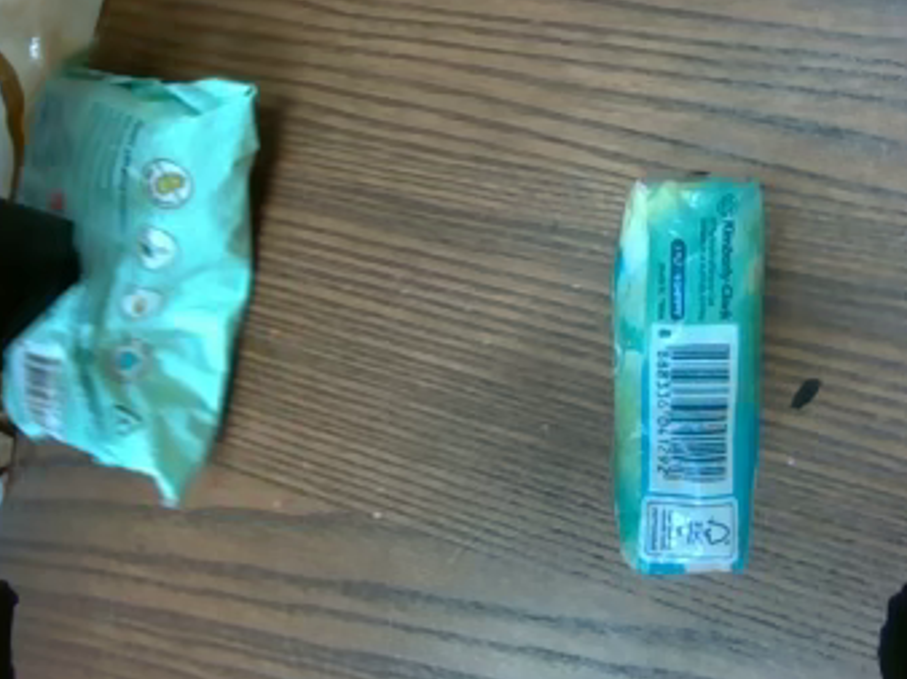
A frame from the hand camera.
Give the white label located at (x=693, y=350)'s location relative to the fingertip point as (x, y, z) in cm; axes follow the camera with x right, y down, z forward.
(4.2, -2.6, 6.5)
How is the mint-green packet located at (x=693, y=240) positioned relative to the gripper's fingertips? Answer with x, y, z in cm, where the camera axes are x right, y down, z forward.
(4.1, -4.6, 6.4)
